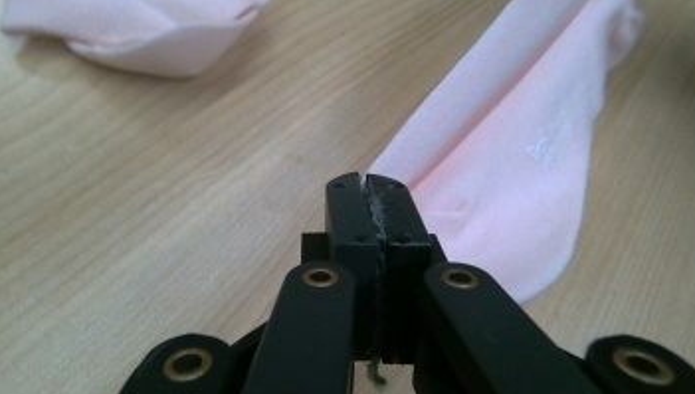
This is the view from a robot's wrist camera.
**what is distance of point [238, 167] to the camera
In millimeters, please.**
Looks like 149 mm.

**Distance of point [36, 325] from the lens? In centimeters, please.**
Somewhere near 10.9 cm.

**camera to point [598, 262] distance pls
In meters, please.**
0.174 m from the camera.

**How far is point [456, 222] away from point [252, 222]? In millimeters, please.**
My estimate is 67 mm.

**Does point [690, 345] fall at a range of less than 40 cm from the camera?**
yes

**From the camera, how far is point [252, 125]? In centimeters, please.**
The camera is 16.0 cm from point [252, 125].

